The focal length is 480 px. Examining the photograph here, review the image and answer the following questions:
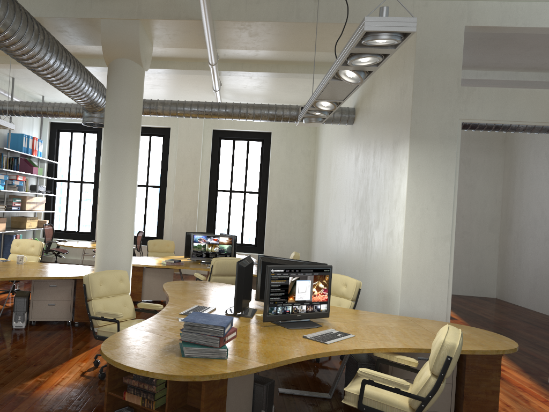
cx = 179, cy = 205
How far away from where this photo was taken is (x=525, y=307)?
10812mm

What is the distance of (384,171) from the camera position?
6626 millimetres

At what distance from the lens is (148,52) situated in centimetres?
681

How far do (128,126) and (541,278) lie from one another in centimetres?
976

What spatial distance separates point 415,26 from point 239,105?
235 inches

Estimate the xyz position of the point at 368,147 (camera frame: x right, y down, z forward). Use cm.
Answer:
(298, -93, 749)

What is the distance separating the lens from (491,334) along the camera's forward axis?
14.9 ft

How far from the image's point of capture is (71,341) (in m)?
5.93

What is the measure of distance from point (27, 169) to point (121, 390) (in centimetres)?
920

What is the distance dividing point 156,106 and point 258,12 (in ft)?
10.9

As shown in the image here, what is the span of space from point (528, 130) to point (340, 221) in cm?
348

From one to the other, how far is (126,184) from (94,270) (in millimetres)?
1280

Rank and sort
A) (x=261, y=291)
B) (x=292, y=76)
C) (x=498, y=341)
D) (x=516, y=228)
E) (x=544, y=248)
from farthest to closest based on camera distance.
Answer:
(x=516, y=228) → (x=544, y=248) → (x=292, y=76) → (x=261, y=291) → (x=498, y=341)

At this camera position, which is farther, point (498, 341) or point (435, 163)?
point (435, 163)

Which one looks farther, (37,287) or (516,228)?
(516,228)

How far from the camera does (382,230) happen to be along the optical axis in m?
6.53

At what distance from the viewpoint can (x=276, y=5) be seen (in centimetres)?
591

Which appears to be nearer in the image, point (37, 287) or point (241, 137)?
point (37, 287)

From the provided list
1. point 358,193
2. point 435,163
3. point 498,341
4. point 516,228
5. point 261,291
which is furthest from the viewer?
point 516,228

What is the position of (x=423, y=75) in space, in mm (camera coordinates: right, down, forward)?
(2932, -1567, 5707)

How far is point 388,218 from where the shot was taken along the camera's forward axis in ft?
20.6

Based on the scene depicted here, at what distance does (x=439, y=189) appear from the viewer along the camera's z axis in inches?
223

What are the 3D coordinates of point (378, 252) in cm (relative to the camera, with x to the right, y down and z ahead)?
(278, 66, 665)
